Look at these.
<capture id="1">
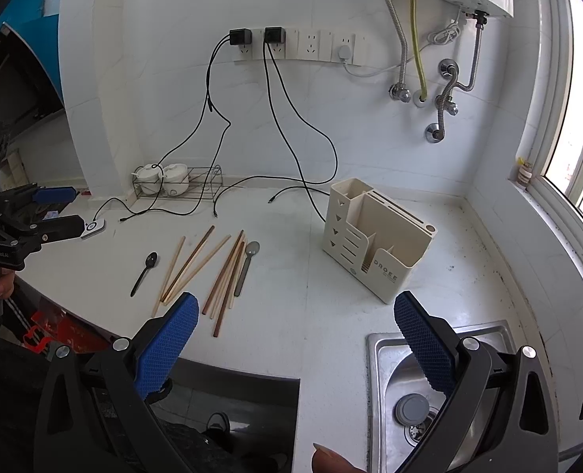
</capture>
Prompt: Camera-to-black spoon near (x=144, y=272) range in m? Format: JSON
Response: {"result_m": 0.481}

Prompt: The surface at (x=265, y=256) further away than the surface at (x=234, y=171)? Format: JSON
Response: {"result": false}

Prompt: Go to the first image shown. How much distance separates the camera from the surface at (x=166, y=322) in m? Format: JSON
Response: {"result_m": 0.084}

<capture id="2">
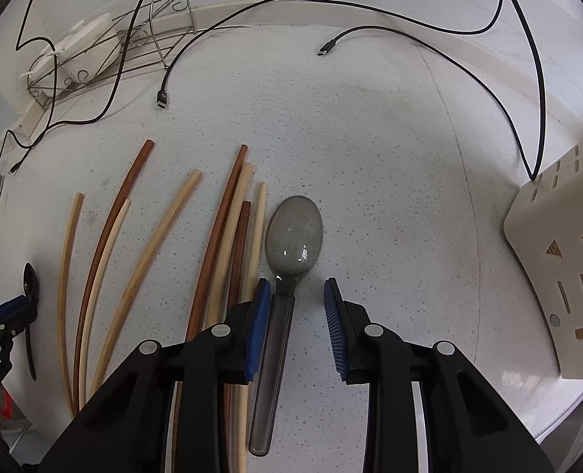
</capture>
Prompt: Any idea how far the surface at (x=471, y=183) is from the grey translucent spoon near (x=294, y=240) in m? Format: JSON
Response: {"result_m": 0.147}

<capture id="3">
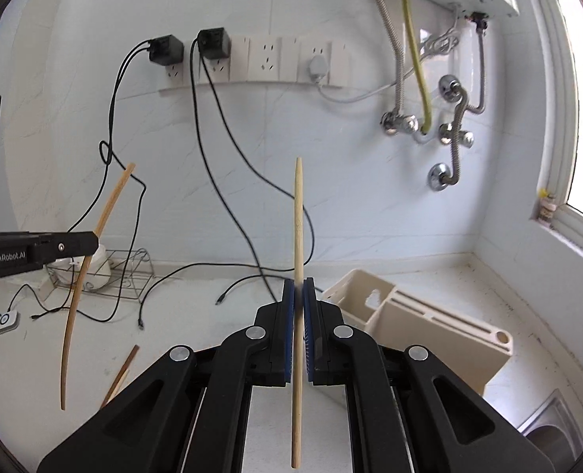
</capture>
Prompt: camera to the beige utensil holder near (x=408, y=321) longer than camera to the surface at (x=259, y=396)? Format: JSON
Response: {"result": false}

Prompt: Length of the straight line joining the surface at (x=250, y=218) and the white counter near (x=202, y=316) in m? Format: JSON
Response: {"result_m": 0.211}

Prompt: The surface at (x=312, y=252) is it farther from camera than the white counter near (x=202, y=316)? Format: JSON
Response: {"result": true}

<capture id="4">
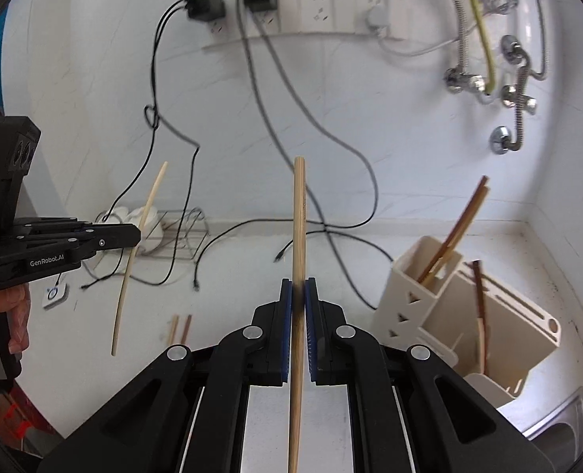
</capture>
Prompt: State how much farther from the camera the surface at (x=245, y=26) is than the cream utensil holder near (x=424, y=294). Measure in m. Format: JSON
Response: {"result_m": 0.081}

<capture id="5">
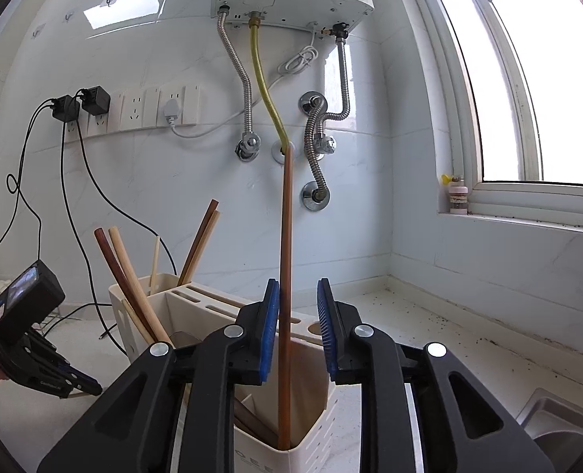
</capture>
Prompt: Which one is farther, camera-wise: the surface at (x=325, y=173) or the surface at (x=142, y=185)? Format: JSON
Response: {"result": "surface at (x=325, y=173)"}

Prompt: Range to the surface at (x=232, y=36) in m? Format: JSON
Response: {"result_m": 0.392}

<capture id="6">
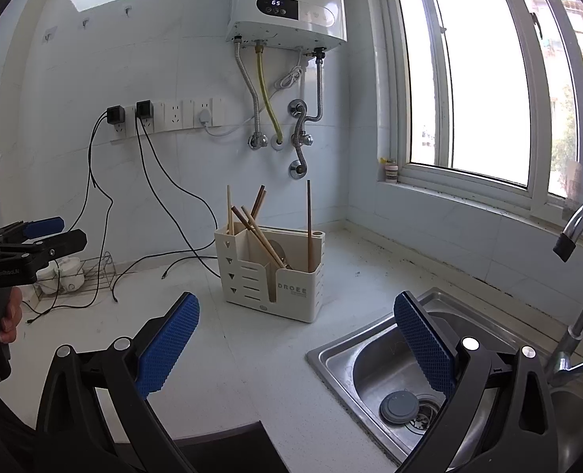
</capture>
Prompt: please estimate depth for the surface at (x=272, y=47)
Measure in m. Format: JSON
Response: {"result_m": 0.588}

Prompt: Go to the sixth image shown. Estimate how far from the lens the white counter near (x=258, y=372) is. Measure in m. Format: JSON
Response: {"result_m": 0.342}

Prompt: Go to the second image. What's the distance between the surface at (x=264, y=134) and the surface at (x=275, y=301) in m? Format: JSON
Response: {"result_m": 0.114}

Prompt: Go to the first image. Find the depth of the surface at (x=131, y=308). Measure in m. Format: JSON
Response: {"result_m": 0.416}

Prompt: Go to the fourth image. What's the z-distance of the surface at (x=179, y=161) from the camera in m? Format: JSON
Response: {"result_m": 0.448}

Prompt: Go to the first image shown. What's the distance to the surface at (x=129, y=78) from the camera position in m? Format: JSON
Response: {"result_m": 0.519}

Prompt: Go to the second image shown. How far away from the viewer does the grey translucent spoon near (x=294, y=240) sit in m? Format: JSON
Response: {"result_m": 0.132}

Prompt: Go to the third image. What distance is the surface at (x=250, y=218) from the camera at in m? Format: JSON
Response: {"result_m": 0.469}

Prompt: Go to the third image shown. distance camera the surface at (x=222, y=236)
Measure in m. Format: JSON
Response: {"result_m": 0.481}

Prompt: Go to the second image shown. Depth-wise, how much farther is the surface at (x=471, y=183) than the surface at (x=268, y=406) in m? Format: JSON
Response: {"result_m": 0.040}

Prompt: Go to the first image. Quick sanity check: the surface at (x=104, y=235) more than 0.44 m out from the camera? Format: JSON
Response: {"result": true}

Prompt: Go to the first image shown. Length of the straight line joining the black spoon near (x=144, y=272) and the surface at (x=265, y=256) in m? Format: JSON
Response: {"result_m": 0.292}

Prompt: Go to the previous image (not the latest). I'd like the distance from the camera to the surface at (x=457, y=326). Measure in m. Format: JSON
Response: {"result_m": 0.363}

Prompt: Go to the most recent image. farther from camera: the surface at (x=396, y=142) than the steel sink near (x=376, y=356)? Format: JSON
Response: {"result": true}

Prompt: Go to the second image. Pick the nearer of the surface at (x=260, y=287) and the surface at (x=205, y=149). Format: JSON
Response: {"result": "surface at (x=260, y=287)"}

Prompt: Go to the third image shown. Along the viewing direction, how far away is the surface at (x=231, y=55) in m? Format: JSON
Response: {"result_m": 0.314}

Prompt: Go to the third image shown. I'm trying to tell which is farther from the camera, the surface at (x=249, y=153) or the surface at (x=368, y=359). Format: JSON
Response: {"result": "surface at (x=249, y=153)"}

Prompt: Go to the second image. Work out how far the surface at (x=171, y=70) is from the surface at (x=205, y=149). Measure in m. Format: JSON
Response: {"result_m": 0.138}

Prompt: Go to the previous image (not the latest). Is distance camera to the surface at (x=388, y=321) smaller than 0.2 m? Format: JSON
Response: {"result": false}

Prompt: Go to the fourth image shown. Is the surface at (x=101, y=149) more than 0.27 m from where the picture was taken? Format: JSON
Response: {"result": true}

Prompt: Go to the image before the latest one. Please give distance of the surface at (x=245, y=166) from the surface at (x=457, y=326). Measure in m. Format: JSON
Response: {"result_m": 0.525}

